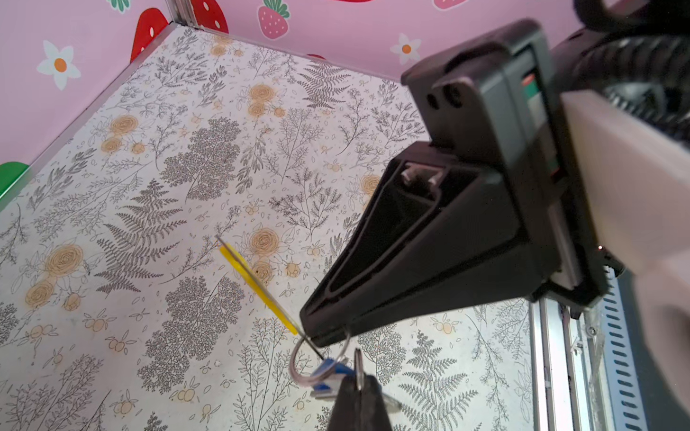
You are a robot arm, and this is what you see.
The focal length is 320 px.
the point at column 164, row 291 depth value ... 16 inches
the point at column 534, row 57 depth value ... 3 inches
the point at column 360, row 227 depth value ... 5 inches
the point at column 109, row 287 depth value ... 16 inches
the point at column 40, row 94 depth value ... 19 inches
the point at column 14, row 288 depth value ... 15 inches
